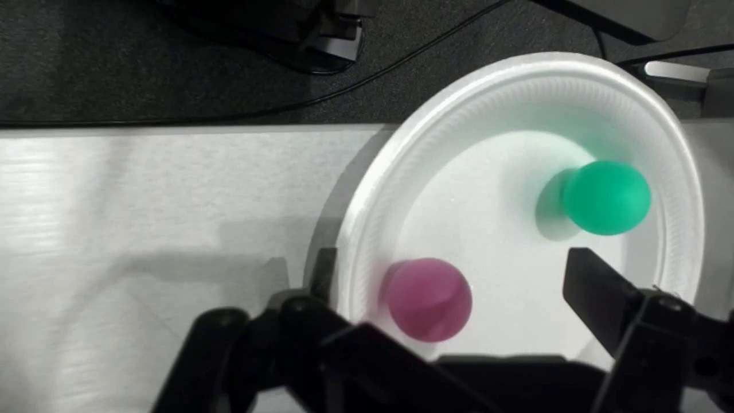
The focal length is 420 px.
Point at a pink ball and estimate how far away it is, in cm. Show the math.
Position in the image: (430, 300)
Edge pixels: (426, 258), (426, 342)
Span in the image = 342 - 258 = 84 px
Physical span ≈ 3.9 cm
Depth = focal length · physical span / span in the image = 420 · 3.9 / 84 = 19.5 cm
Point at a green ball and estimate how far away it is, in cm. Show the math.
Position in the image: (608, 197)
Edge pixels: (583, 166), (630, 229)
Span in the image = √((630 - 583)² + (229 - 166)²) = 79 px
Physical span ≈ 3.9 cm
Depth = focal length · physical span / span in the image = 420 · 3.9 / 79 = 20.7 cm
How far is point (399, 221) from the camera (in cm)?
21.1
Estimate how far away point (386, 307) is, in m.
0.21
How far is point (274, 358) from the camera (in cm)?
11.4
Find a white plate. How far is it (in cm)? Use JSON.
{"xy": [492, 229], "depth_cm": 23.0}
